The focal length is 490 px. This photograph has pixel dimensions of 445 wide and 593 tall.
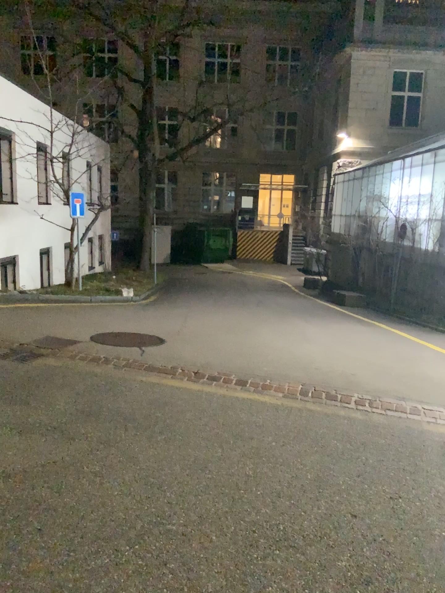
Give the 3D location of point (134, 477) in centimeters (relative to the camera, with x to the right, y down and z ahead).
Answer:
(-55, 118, 310)

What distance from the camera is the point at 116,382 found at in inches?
188

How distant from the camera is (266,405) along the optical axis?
14.8 feet

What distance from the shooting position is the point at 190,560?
2396 millimetres

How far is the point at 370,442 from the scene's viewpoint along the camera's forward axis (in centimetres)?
384

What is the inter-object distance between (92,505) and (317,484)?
55.1 inches

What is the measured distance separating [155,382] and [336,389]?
179 cm

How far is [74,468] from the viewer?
3.14 m

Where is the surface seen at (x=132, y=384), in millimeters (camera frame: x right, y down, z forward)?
(-862, 912, 4754)

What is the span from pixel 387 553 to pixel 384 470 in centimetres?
91

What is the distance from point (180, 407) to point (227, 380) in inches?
31.6

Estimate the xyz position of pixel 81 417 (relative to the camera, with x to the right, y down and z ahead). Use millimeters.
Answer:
(-1115, 1008, 3916)

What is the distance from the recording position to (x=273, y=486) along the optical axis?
3.11 m

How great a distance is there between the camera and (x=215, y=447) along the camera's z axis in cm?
361

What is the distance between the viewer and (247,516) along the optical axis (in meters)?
2.78

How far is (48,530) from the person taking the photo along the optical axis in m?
2.54
